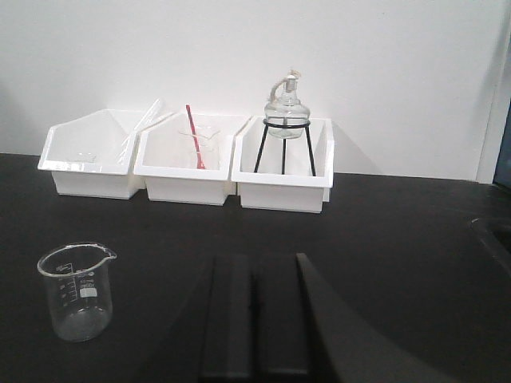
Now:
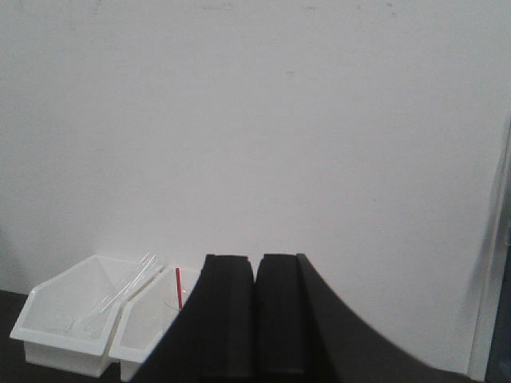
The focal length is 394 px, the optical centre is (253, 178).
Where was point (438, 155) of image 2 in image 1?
out of view
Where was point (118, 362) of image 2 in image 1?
[144, 187]
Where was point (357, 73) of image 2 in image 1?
out of view
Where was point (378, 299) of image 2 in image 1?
[389, 118]
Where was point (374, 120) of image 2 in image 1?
out of view
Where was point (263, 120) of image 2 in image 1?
out of view
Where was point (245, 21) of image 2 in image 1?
out of view
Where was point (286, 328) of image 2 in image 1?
on the gripper
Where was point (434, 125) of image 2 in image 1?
out of view
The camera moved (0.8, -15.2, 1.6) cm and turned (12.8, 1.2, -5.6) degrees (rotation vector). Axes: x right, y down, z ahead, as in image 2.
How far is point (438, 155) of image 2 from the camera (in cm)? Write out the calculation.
In image 1: out of view, so can't triangulate
Depth ≈ 72.4 cm
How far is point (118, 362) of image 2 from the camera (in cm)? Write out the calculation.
In image 1: (144, 187)
Lens distortion: small
Corrected for the turn = (144, 187) rotated by (-12.8, -1.2, 5.6) degrees = (127, 266)
Parallax in y = 266 - 362 = -96 px
Pixels from centre = 266 - 178 = 88 px
Depth = (focal length * move down - pixels from centre * move ahead) / parallax = (394 * (-15.2) - 88 * 1.6) / (-96) = (-5988.8 - 140.8) / (-96) = -6129.6 / (-96) = 63.9 cm
